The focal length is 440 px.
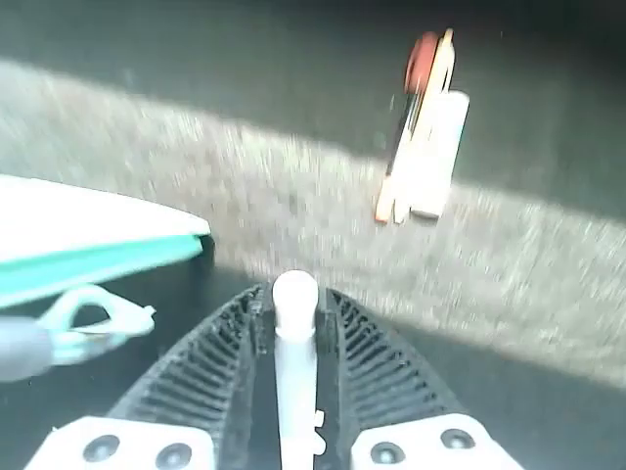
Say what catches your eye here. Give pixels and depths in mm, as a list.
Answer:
- white pen [295, 382]: 139 mm

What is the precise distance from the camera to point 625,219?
286 millimetres

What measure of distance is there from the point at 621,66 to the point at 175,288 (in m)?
0.329

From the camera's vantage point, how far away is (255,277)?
28.9cm

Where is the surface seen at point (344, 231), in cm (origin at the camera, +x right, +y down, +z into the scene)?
(2.4, 0.2, 29.2)

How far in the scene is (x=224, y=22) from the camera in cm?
30.2

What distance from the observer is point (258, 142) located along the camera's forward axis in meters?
0.296

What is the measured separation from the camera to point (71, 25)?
314 mm

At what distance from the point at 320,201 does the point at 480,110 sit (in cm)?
12.2

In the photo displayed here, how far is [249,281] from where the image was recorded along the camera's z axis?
0.289 meters

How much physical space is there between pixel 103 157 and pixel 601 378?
352 mm

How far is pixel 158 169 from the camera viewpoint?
301 mm

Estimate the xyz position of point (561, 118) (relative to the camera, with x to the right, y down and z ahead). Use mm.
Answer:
(167, -72, 293)

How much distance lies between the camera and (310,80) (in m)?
0.297

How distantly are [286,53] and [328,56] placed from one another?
0.028 meters
